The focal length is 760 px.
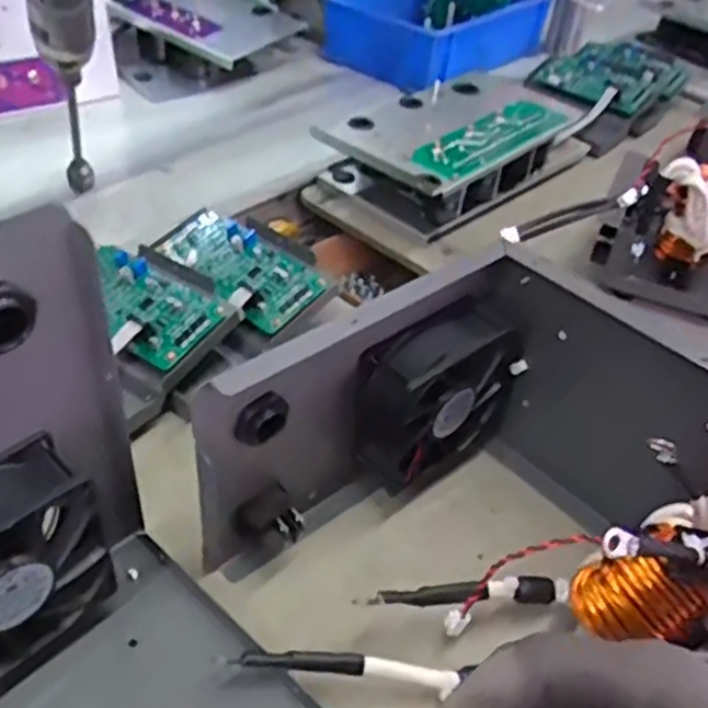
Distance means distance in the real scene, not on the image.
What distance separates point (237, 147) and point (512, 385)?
46.2 centimetres

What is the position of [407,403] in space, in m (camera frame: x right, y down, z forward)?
(0.028, 0.026, 0.401)

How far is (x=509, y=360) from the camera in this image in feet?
1.537

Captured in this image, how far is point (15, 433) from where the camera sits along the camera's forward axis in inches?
12.94

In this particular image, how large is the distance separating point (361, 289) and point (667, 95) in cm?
51.5

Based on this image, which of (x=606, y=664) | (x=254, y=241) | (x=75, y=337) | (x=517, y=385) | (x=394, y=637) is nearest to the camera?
(x=606, y=664)

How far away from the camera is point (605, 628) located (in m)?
0.366

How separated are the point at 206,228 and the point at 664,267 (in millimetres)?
404

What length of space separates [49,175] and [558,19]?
78.5cm

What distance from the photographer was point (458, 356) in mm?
405

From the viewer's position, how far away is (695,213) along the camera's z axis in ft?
2.012

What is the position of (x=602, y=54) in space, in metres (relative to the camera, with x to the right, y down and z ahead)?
(0.330, -0.399, 1.009)

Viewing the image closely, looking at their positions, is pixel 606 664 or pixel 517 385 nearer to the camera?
pixel 606 664

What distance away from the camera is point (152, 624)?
1.287 feet

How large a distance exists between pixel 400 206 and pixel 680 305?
270 mm

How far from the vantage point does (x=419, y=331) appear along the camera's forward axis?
0.424 metres

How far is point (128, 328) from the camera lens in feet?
1.669

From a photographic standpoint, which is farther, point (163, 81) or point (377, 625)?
point (163, 81)

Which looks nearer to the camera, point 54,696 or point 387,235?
point 54,696

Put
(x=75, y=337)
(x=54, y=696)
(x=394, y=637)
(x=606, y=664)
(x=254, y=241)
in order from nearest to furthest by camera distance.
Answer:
(x=606, y=664)
(x=75, y=337)
(x=54, y=696)
(x=394, y=637)
(x=254, y=241)

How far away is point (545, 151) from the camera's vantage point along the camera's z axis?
840 millimetres

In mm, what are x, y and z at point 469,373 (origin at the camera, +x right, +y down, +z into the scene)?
(66, 11, 436)

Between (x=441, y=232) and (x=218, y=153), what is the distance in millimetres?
268
